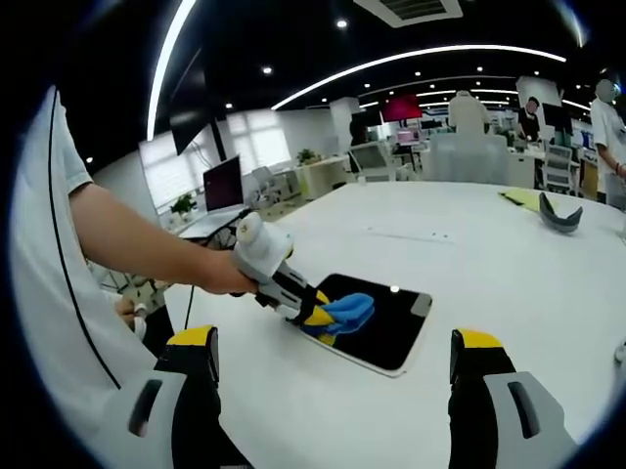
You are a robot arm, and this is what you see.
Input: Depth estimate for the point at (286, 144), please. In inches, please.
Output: That's 194.7 inches.
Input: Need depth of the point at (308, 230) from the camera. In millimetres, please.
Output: Roughly 740 millimetres.
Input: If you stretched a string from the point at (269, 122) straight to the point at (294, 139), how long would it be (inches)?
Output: Around 34.0 inches, point to point.
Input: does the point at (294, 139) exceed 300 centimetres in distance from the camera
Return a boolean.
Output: true
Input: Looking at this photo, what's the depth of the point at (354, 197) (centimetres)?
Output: The camera is 97.3 centimetres from the point at (354, 197).
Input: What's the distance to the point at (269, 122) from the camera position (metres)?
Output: About 4.532 metres from the camera.
